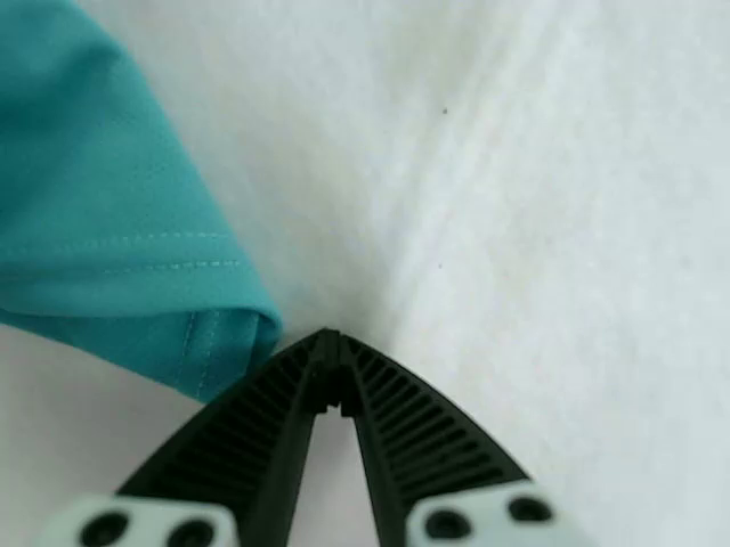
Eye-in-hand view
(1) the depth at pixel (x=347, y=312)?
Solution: About 13.3 centimeters.
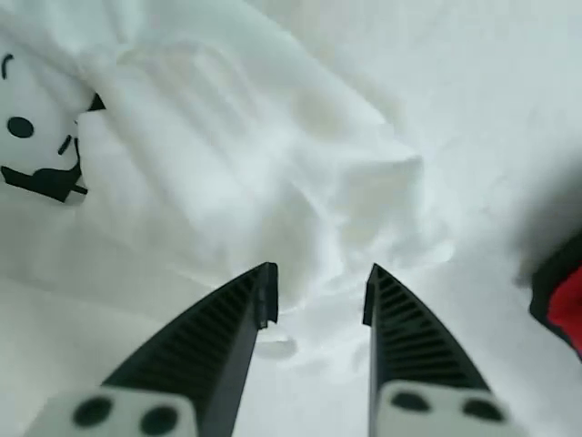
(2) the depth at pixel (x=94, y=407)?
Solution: About 7.2 centimeters.
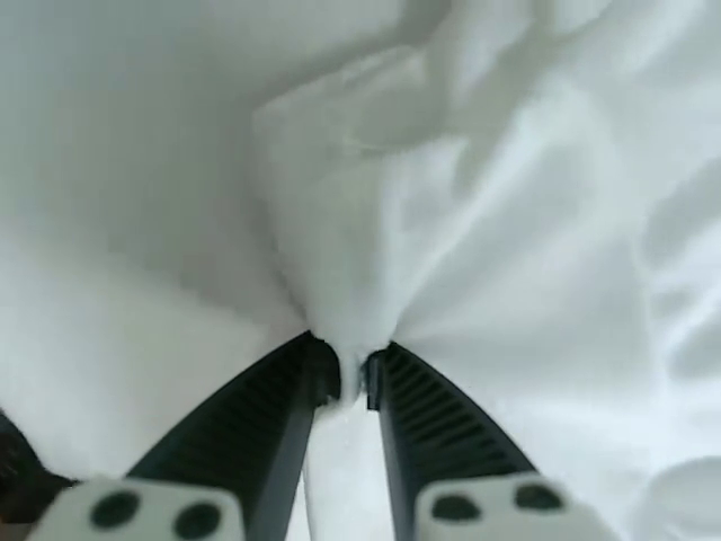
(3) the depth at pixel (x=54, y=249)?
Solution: About 11.5 centimeters.
